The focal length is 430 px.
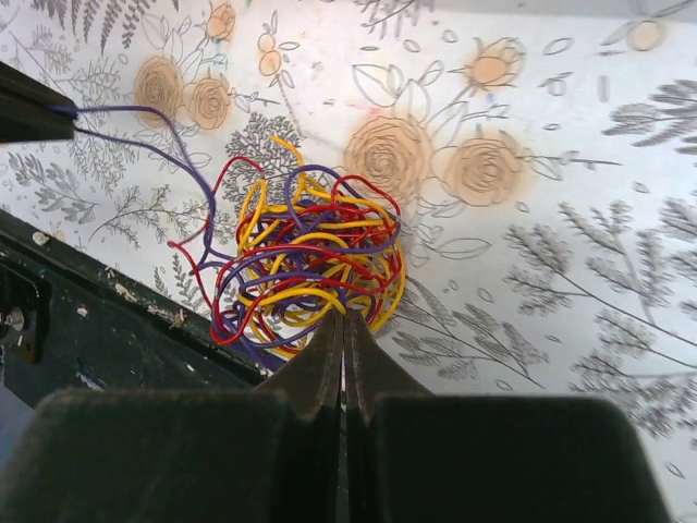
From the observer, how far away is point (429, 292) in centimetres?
18.1

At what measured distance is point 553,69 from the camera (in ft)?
0.49

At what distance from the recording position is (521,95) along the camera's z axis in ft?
0.51

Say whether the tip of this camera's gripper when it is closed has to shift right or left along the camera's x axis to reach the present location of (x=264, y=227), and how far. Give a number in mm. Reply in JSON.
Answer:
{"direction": "left", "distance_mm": 34}

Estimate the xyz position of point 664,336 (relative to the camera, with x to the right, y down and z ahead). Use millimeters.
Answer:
(108, 24, 144)

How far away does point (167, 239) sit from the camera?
0.25m

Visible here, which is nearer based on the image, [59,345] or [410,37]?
[410,37]

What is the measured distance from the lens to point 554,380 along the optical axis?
0.531ft

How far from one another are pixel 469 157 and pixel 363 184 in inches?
1.85

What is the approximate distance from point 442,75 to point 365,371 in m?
0.13

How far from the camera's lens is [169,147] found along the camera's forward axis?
0.24m

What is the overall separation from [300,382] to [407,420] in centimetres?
5.4

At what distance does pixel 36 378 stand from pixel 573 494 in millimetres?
419

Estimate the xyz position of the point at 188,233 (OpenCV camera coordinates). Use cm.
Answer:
(-9.1, -1.8, 24.2)

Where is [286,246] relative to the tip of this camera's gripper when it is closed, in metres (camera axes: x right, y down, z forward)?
(-0.021, -0.026, 0.004)

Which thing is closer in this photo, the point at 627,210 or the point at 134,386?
the point at 627,210

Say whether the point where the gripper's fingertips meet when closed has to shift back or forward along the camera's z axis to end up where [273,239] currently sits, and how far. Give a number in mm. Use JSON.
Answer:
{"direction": "forward", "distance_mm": 23}

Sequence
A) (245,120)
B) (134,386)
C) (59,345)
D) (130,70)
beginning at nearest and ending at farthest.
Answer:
(245,120) → (130,70) → (134,386) → (59,345)

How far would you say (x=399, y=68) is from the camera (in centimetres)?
17.5

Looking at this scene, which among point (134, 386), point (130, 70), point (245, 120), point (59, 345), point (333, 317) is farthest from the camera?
point (59, 345)

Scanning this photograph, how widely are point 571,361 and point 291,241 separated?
0.12 metres

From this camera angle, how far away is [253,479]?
0.110ft

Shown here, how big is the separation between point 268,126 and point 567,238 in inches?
5.63

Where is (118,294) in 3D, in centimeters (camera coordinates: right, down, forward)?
(-16.3, 2.0, 30.1)

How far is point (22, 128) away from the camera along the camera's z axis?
0.16 m

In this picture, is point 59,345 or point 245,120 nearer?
point 245,120

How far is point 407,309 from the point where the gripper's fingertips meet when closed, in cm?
4.6
